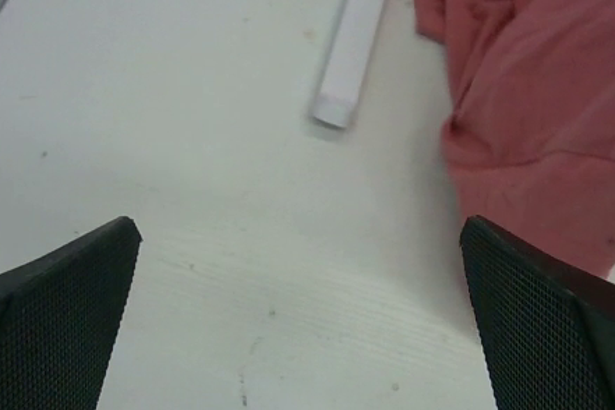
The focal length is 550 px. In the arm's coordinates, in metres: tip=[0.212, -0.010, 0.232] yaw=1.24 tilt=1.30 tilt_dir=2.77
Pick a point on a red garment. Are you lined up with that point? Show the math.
Red garment: pixel (594, 3)
Where the gripper would land if it went straight down: (258, 358)
Error right in the picture ≈ 0.153 m
Error up in the picture ≈ 0.150 m
Picture right, in the arm's axes = (cos(yaw), sin(yaw)) = (cos(1.24), sin(1.24)) = (0.325, 0.946)
Picture up, in the arm's axes = (-sin(yaw), cos(yaw)) = (-0.946, 0.325)
Move = error right × picture right + error up × picture up = 0.153 × (0.325, 0.946) + 0.150 × (-0.946, 0.325) = (-0.092, 0.193) m
New position = tip + move = (0.212, -0.010) + (-0.092, 0.193) = (0.120, 0.183) m
Length of the move = √((-0.092)² + 0.193²) = 0.214 m
Lined up (within 0.02 m)? 0.214 ≥ 0.02, so no
